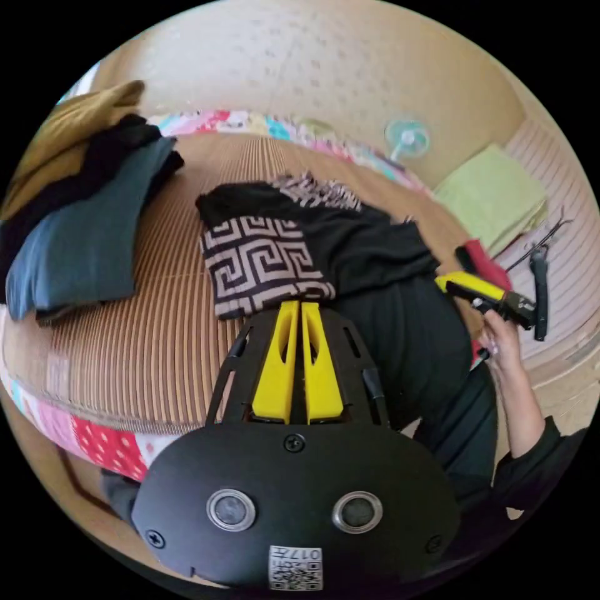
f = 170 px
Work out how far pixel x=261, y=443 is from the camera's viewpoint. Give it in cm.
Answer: I'd say 4.4 centimetres.
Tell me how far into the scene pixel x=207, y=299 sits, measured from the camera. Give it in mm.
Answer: The camera is 215 millimetres from pixel x=207, y=299.
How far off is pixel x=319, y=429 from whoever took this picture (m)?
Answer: Somewhere near 0.049 metres.
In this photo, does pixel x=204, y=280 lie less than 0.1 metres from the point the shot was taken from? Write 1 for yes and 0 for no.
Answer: 0
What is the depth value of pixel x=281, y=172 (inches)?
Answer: Its depth is about 18.5 inches.
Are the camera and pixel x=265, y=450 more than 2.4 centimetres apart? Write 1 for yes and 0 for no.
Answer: 1
